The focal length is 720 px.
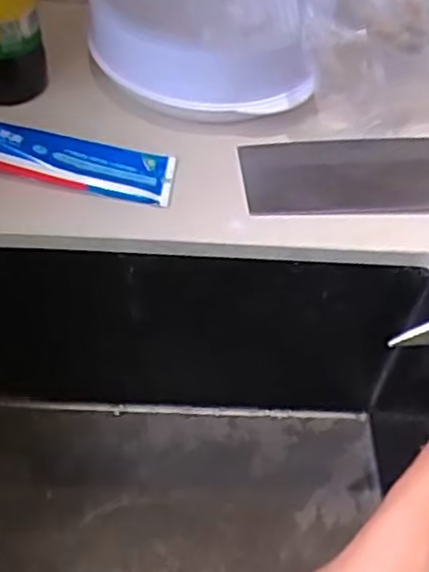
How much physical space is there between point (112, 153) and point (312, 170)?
0.526 feet

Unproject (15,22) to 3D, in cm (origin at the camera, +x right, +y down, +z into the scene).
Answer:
(-15.1, -19.9, 54.8)

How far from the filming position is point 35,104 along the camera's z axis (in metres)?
0.600

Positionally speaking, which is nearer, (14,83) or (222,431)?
(14,83)

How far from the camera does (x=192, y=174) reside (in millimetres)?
598

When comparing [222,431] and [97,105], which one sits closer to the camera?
[97,105]

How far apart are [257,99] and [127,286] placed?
0.178 meters

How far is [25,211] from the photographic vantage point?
0.518 metres

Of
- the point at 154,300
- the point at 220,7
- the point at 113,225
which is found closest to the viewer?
the point at 113,225

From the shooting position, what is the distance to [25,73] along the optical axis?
1.967ft

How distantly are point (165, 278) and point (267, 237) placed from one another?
8.5 centimetres

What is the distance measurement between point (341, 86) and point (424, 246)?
5.41 inches

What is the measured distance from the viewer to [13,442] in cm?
63.8

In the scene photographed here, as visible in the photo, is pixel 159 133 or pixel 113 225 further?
pixel 159 133

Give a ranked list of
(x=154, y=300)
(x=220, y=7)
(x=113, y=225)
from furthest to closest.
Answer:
(x=220, y=7), (x=154, y=300), (x=113, y=225)

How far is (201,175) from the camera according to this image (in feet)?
1.965

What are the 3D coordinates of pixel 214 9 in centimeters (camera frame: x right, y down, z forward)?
(0.0, -24.3, 64.0)

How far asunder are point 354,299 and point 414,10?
0.249 m

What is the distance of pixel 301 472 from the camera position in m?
0.651

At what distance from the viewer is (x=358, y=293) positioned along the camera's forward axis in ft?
1.872

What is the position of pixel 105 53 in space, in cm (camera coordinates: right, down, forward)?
(-8.8, -18.8, 58.8)

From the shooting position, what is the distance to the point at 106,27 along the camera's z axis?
57.6 centimetres
